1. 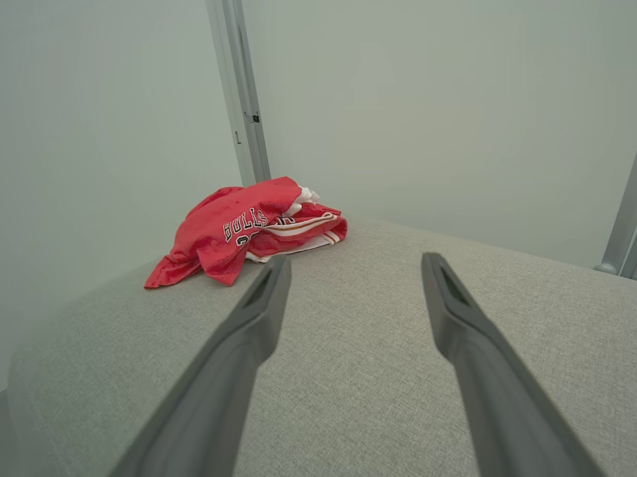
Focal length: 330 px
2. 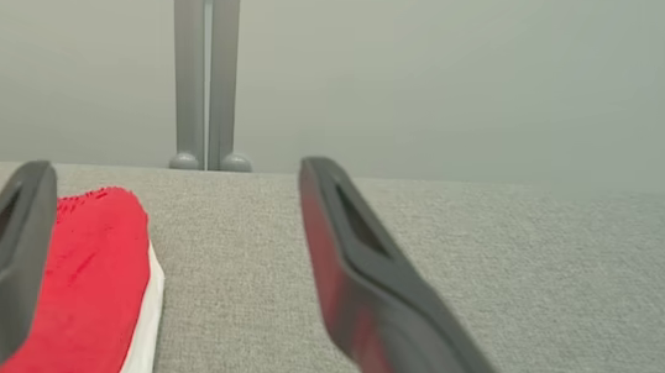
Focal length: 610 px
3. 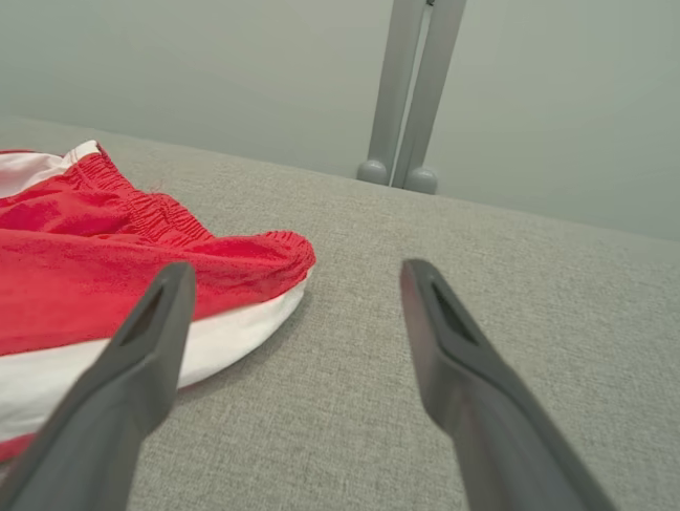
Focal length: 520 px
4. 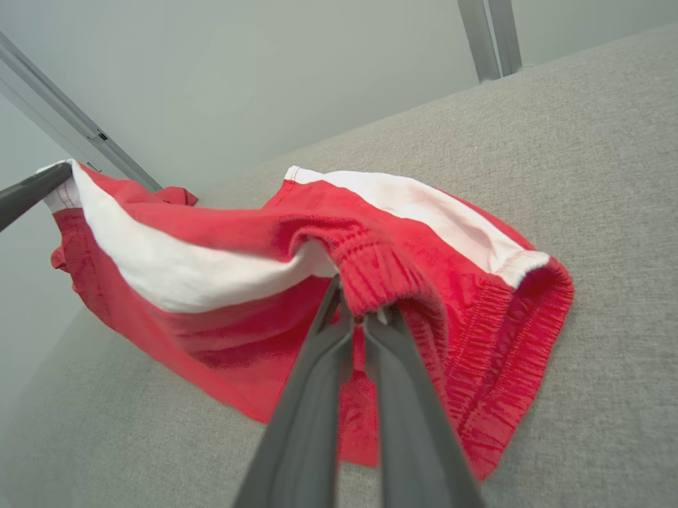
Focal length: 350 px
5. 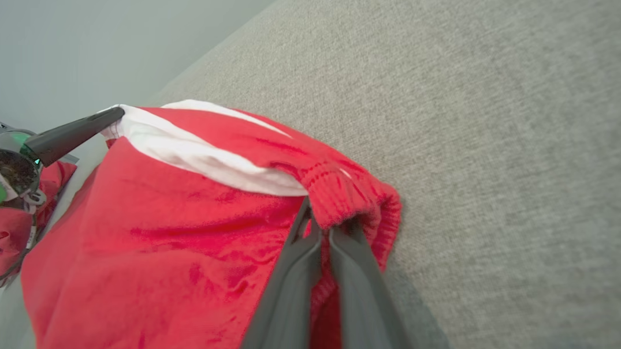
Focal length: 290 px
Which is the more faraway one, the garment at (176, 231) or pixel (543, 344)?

I'd go with the garment at (176, 231).

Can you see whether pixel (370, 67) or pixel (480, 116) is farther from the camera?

Pixel (370, 67) is the farther one.

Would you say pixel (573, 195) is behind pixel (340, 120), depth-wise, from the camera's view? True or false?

false

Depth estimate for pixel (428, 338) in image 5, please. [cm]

Close to 7.8 cm.

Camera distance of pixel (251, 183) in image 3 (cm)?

About 37.5 cm.

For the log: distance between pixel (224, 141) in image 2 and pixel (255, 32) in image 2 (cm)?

roughly 14.6 cm

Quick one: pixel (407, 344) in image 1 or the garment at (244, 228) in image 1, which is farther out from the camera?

The garment at (244, 228) in image 1 is the farther one.

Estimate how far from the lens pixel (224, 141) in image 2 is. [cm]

Somewhere near 77.1 cm.

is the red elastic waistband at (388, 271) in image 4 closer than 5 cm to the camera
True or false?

false

